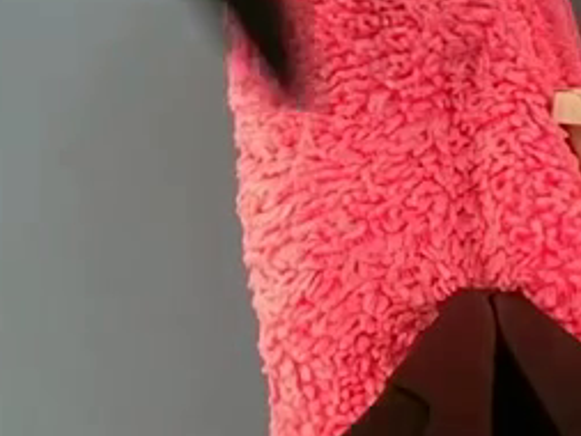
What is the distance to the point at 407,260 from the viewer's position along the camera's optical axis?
10.7 cm

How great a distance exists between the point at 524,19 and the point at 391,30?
23 millimetres

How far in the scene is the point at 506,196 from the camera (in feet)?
0.349

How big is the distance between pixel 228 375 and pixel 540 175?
0.216 feet

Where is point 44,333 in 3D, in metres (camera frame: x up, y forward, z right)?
(-0.024, 0.161, -0.049)

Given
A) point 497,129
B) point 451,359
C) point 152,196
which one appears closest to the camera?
point 451,359

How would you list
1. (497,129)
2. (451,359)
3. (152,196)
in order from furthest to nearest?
(152,196) → (497,129) → (451,359)

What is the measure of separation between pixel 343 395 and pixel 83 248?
0.268 feet

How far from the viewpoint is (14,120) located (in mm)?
192

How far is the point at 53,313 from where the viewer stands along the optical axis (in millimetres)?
162

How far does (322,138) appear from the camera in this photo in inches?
4.56

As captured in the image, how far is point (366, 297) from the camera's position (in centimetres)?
10.6

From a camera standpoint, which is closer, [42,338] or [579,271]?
[579,271]

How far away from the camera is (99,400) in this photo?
14.8cm

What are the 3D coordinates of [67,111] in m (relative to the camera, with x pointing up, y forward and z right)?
(0.025, 0.183, -0.051)

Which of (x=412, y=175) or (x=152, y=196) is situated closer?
(x=412, y=175)

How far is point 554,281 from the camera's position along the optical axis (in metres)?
0.100

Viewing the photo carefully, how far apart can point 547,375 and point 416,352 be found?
0.048 ft

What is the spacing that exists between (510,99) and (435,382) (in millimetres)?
55

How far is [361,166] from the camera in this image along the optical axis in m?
0.113

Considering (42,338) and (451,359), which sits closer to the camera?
(451,359)

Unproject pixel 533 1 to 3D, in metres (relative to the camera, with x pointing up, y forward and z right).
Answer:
(0.039, 0.126, 0.043)
